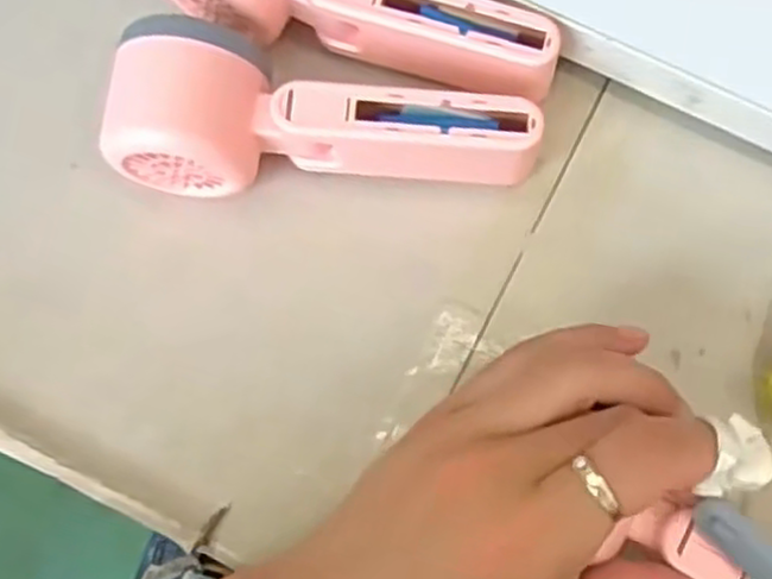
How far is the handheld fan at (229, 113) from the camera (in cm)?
33.7
